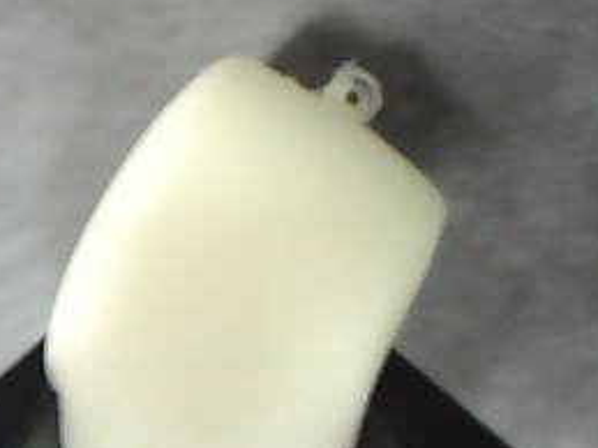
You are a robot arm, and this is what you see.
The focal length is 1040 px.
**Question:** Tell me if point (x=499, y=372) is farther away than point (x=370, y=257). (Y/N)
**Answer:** Y.

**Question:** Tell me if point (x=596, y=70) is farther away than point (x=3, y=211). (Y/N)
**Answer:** N.

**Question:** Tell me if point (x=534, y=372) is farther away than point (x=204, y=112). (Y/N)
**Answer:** Y.

